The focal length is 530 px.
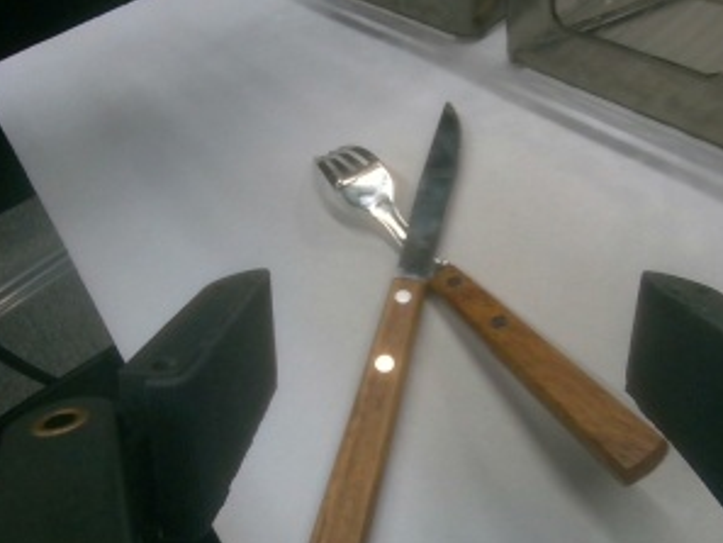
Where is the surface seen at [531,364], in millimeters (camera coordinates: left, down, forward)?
(-52, 28, 157)

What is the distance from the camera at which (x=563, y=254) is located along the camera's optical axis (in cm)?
20.2

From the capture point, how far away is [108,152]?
0.317 metres

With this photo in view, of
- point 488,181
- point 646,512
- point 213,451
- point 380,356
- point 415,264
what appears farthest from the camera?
point 488,181

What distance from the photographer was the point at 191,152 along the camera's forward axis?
0.299 metres

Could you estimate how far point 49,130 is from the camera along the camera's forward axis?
34.6 cm

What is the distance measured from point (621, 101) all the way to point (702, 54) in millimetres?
45

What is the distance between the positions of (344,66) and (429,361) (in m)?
0.204

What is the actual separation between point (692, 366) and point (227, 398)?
0.072 metres

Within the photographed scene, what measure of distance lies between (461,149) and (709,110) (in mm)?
105

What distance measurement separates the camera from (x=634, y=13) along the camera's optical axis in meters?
0.205

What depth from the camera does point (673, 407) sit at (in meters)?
0.085

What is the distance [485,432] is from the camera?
0.553 ft

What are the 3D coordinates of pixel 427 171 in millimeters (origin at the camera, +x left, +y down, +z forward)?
(-30, -45, 235)

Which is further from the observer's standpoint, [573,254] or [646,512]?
[573,254]

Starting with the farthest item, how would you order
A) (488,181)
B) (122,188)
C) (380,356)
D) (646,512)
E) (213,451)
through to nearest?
1. (122,188)
2. (488,181)
3. (380,356)
4. (646,512)
5. (213,451)

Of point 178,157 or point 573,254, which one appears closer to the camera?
point 573,254

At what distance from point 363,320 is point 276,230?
69 millimetres

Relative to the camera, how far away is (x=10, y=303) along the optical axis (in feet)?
4.030

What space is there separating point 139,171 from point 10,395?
3.285ft

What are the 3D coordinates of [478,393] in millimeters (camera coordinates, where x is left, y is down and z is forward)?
(-40, 41, 177)

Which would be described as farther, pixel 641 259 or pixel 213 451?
pixel 641 259

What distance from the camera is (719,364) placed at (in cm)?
7.3
